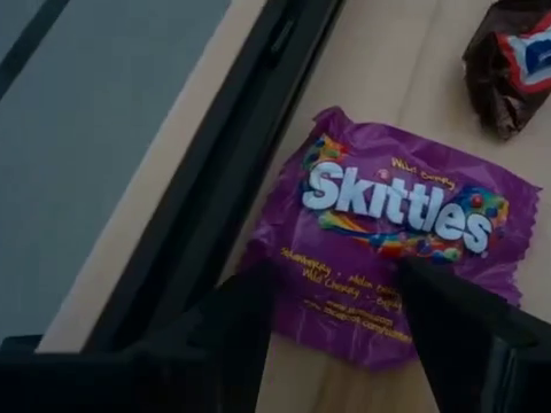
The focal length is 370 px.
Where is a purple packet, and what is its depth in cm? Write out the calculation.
Location: (381, 196)
Opposite edges: (351, 360), (431, 142)
Size in pixels = sqrt((431 - 351)^2 + (360 - 142)^2) = 232 px
Physical size ≈ 6.9 cm
Depth = focal length * physical size / size in pixels = 370 * 6.9 / 232 = 11.0 cm
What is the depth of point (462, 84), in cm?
13.0
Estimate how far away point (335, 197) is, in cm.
10.6
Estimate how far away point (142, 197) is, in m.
0.117
